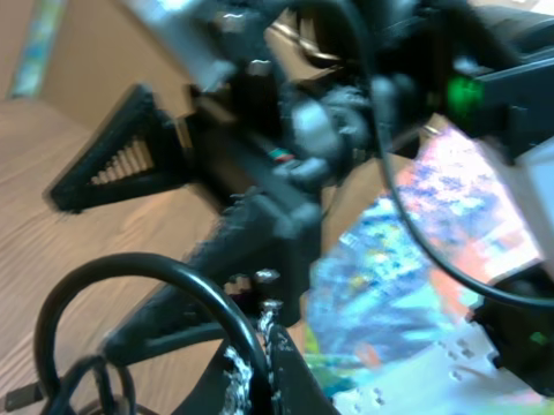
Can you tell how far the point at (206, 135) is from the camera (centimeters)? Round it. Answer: 17 cm
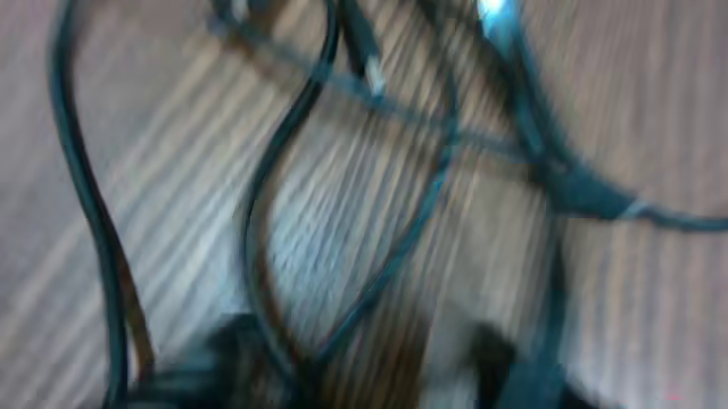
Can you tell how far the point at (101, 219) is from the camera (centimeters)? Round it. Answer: 12 cm
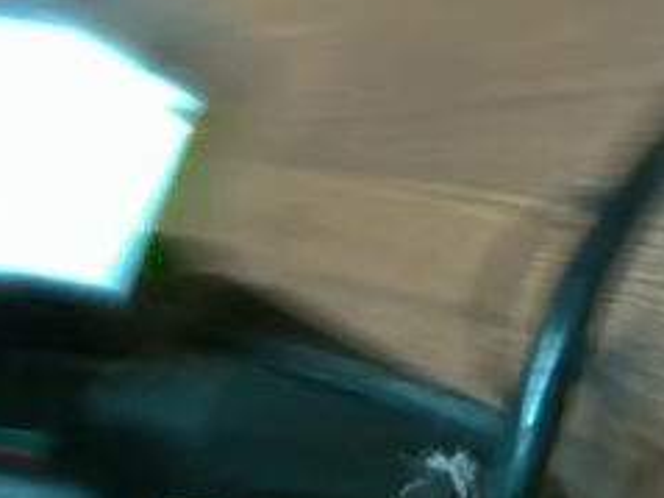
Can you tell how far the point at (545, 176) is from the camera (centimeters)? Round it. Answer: 55 cm
